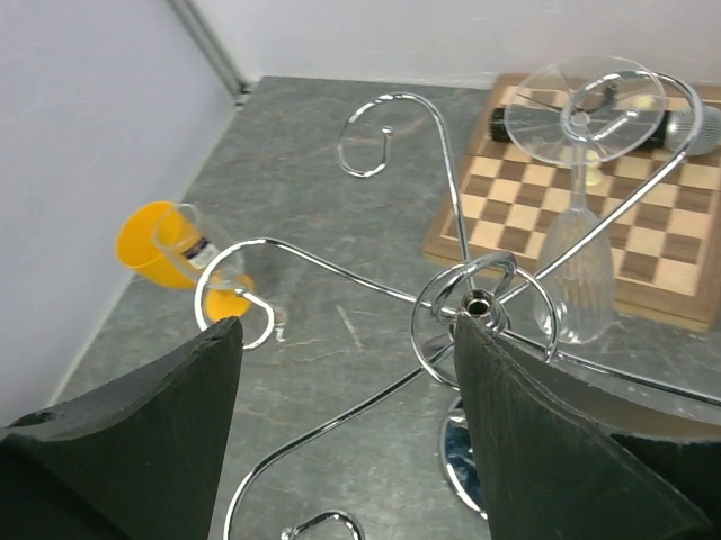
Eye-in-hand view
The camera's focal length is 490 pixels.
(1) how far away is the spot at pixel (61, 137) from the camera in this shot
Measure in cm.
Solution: About 66.4cm.
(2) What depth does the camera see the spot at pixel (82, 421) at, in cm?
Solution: About 7.1cm.
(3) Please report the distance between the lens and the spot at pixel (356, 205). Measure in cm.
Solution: About 66.1cm.
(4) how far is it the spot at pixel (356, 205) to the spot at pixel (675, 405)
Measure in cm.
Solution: About 42.0cm.
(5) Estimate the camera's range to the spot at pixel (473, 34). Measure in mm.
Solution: About 634mm.
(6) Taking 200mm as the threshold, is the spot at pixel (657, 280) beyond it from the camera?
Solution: Yes.
